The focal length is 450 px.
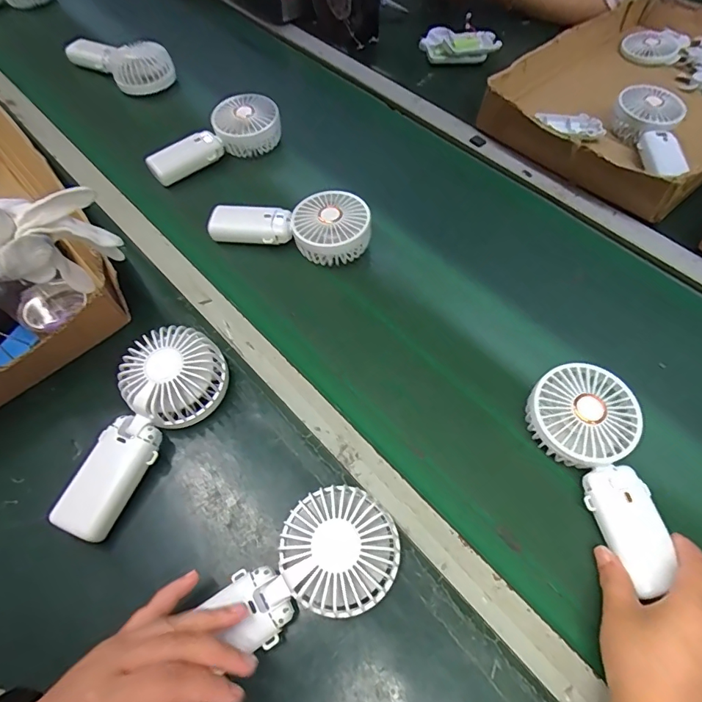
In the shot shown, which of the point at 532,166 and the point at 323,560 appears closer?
the point at 323,560

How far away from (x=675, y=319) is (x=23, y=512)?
0.649m

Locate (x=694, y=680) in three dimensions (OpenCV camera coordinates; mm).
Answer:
(209, 200, 272)

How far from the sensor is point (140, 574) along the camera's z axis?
35.0cm

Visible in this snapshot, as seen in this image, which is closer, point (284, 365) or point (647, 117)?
point (284, 365)

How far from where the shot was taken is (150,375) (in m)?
0.375

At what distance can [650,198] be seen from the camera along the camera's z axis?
53.0cm

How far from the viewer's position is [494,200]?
52.7cm

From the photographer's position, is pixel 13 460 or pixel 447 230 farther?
pixel 447 230

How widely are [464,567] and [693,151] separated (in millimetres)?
695

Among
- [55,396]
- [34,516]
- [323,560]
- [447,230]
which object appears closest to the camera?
[323,560]

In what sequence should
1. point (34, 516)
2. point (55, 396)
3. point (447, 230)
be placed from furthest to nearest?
point (447, 230) > point (55, 396) > point (34, 516)

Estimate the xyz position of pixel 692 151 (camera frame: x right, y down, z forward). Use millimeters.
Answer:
(503, -294, 660)

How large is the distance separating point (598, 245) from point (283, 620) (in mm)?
501

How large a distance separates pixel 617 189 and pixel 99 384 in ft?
2.046

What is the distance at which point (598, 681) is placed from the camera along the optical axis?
31.3 centimetres

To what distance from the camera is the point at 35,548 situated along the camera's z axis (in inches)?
13.93

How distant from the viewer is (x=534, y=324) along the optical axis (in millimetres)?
503

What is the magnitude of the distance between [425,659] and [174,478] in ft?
0.775

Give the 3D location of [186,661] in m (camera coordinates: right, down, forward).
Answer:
(-0.094, 0.178, 0.256)

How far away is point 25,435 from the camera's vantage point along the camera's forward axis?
395mm

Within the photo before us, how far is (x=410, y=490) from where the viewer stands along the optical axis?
14.96 inches

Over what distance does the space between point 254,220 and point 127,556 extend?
35.2 cm
